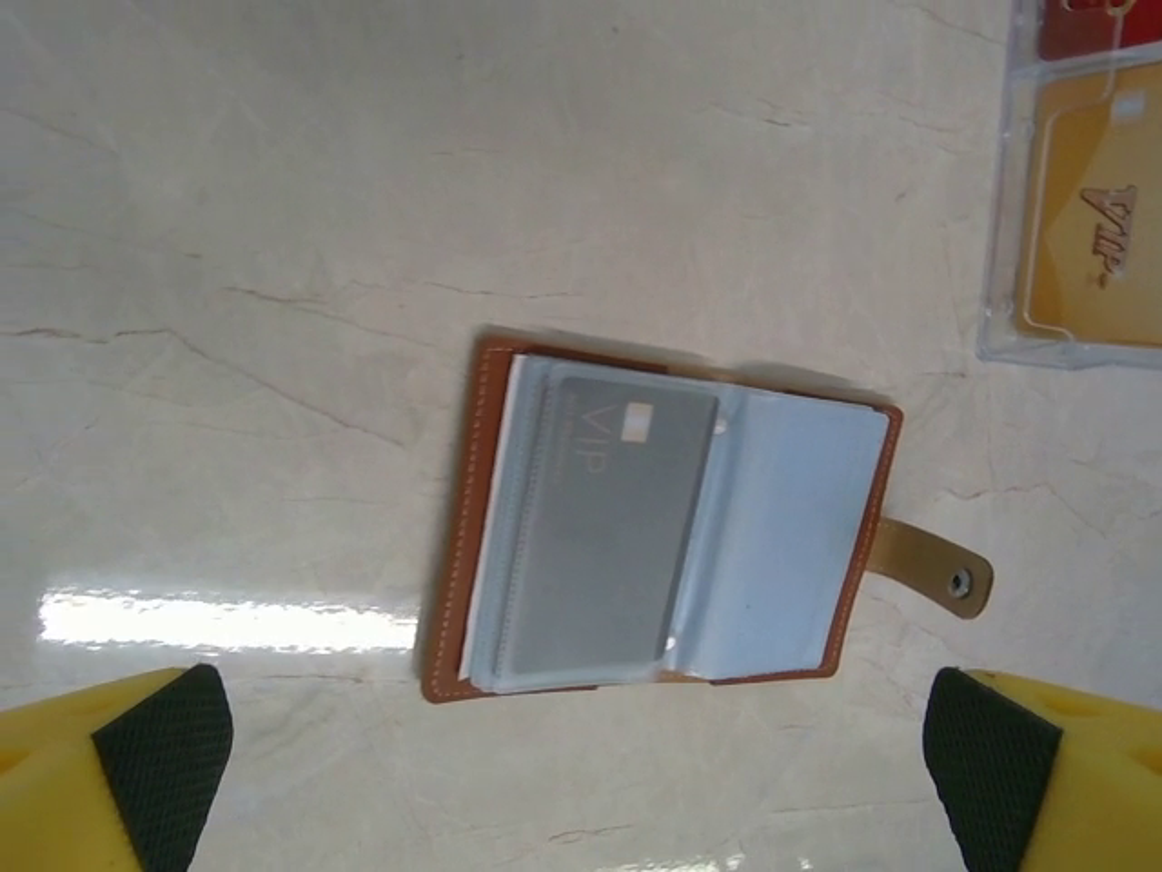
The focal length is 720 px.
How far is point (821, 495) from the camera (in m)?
0.239
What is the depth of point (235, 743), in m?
0.186
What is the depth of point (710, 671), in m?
0.236
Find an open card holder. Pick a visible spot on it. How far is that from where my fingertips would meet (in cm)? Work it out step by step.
Where the fingertips would meet: pixel (576, 708), depth ≈ 9.3 cm
Open card holder: pixel (663, 547), depth ≈ 21.6 cm
Forward = object depth − fingertip depth = 21.6 − 9.3 = 12.3 cm
Right of the fingertips ≈ 2.7 cm
Down from the fingertips ≈ -0.2 cm
Distance = √(forward² + right² + down²) = √(12.3² + 2.7² + (-0.2)²) = 12.6 cm
